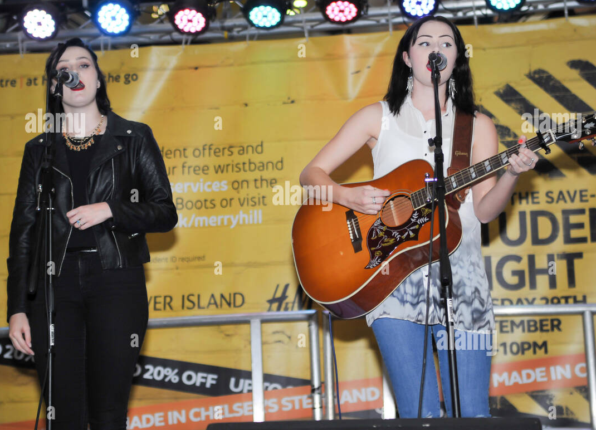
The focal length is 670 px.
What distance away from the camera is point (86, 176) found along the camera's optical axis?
8.73ft

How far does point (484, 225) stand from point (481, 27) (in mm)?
1389

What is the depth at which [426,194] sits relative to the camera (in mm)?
2595

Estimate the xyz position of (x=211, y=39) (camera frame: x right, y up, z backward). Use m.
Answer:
(-0.64, 1.30, -4.98)

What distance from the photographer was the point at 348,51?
15.7 ft

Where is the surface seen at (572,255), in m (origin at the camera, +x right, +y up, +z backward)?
(1.82, -0.27, -4.42)

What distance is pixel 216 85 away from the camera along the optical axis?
482cm

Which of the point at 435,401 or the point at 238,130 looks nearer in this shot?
the point at 435,401

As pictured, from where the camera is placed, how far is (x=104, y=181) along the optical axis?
8.82ft

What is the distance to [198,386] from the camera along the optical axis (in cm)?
457

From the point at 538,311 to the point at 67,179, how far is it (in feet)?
9.18

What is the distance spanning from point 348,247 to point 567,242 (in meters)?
2.34

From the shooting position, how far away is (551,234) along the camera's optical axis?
176 inches

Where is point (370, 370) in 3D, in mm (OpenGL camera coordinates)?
(487, -1050, -4501)

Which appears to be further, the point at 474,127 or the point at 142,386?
the point at 142,386

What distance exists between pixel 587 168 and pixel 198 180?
2.66 meters

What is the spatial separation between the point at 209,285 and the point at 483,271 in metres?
2.57

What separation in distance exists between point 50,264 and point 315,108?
2795 millimetres

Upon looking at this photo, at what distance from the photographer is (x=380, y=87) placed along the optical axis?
186 inches

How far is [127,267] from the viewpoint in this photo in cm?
257

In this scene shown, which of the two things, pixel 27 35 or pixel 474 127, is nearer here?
pixel 474 127
